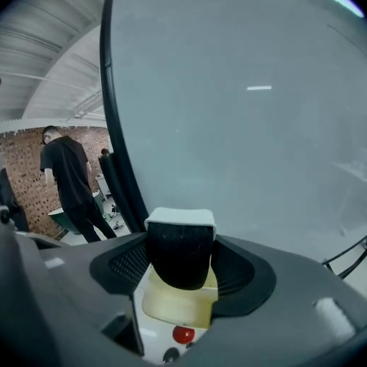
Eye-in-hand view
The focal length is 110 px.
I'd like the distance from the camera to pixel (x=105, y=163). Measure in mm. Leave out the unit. 113
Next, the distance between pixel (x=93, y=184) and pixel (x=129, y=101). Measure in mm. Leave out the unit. 3631
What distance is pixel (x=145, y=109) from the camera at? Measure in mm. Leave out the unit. 85
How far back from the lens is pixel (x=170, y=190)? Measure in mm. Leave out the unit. 117
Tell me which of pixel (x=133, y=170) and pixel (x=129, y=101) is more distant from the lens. pixel (x=133, y=170)
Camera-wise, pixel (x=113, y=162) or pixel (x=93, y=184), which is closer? pixel (x=113, y=162)
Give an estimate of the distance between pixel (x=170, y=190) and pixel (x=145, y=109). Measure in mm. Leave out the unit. 85
